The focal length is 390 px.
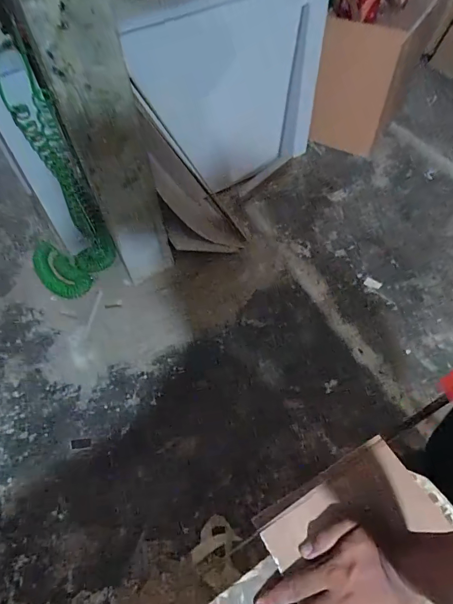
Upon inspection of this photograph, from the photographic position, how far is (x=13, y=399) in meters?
1.37

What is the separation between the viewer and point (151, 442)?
4.186 feet

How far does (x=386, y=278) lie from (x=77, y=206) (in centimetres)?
125.0

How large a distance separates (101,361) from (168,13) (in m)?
1.19

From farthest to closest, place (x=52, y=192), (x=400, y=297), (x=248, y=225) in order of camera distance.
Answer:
(x=248, y=225) > (x=400, y=297) > (x=52, y=192)

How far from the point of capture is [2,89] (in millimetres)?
1098

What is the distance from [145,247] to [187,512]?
93.9 cm

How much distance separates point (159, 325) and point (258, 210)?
72.8 cm

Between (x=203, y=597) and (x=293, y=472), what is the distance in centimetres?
42.2

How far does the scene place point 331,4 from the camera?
1741 millimetres

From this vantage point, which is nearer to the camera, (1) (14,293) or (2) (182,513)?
(2) (182,513)

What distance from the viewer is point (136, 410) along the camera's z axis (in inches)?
52.84

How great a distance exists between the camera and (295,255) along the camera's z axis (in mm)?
1723

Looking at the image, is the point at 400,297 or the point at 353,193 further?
the point at 353,193

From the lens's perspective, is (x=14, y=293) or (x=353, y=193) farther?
(x=353, y=193)

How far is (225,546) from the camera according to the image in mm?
1085

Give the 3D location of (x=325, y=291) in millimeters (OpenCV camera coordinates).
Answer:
(414, -45, 1612)

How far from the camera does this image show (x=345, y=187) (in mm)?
1913

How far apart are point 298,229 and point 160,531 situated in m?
1.31

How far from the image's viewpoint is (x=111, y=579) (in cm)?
109.1

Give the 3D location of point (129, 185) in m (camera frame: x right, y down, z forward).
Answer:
(-0.324, -0.391, 1.282)

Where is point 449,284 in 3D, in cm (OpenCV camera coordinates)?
(91.5, -7.4, 159.0)

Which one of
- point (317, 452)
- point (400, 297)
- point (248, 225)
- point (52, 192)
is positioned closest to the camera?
point (317, 452)
